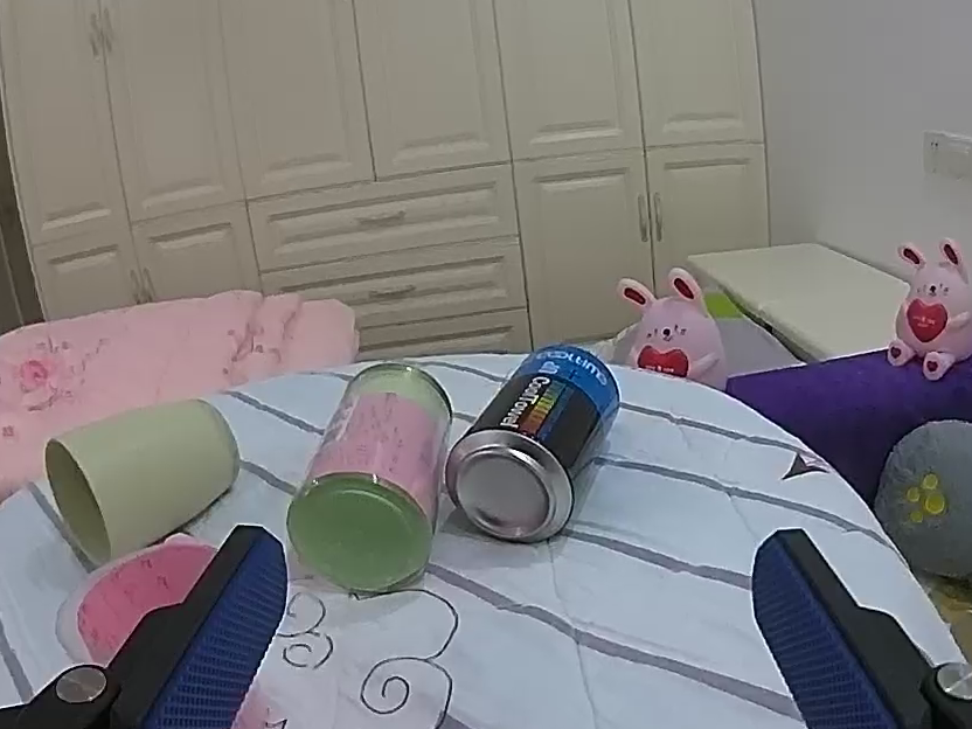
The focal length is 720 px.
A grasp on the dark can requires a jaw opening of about 0.055 m.
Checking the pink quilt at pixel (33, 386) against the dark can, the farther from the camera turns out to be the pink quilt.
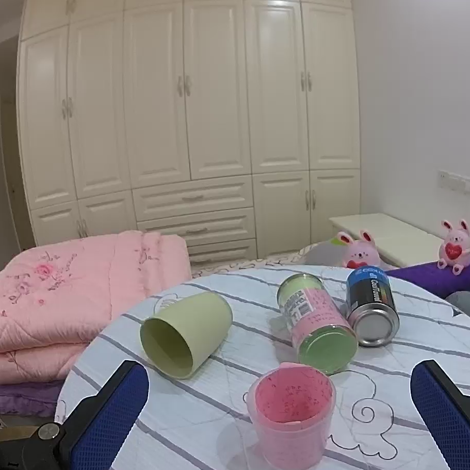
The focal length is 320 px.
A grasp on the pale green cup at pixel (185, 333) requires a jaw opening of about 0.069 m.
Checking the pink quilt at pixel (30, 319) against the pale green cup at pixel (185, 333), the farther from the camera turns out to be the pink quilt.
